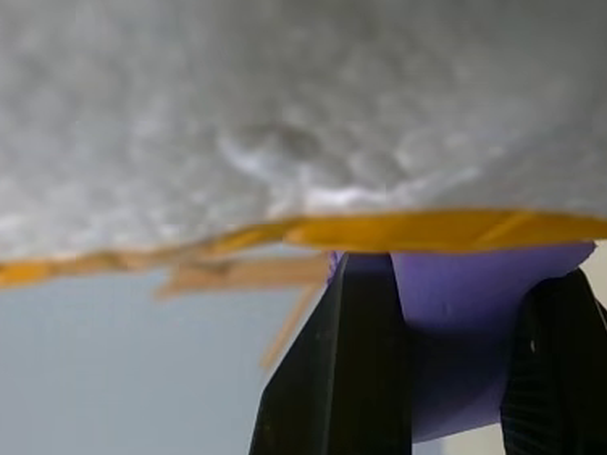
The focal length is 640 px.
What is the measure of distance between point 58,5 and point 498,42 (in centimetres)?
3.5

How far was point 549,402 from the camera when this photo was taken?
6.4 cm

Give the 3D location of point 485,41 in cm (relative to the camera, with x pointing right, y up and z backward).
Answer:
(1.5, 1.5, -5.0)

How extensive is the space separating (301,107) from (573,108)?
0.079 ft

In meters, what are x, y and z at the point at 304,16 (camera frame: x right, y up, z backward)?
(0.000, 0.017, -0.051)

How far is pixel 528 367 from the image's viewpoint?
7.0 cm

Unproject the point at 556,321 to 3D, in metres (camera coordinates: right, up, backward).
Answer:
(0.028, -0.010, -0.068)

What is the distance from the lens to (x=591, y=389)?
2.44 inches

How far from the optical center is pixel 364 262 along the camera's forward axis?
2.90 inches

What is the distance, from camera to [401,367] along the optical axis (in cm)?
6.5

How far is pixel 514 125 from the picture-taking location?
0.055m

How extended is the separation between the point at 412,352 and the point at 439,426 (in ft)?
0.042

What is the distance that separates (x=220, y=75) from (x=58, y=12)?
1.3cm

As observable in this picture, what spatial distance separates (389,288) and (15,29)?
0.044 metres

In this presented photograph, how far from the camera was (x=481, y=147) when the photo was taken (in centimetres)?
5.7

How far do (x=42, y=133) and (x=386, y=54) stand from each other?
0.102 feet

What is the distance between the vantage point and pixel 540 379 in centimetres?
6.7

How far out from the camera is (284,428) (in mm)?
63
